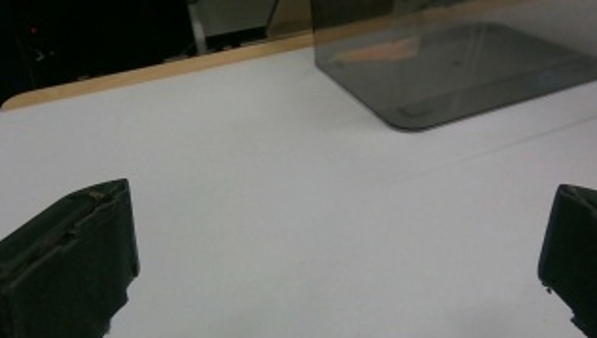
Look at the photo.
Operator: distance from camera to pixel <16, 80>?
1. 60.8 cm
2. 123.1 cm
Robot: 2.
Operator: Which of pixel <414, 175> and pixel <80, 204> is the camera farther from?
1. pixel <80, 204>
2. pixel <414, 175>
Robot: 2.
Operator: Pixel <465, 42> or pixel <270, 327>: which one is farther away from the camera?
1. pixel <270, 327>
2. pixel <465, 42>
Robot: 2.
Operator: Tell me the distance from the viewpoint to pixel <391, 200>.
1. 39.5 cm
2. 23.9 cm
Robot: 2.
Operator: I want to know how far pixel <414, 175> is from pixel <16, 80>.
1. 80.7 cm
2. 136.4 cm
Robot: 2.
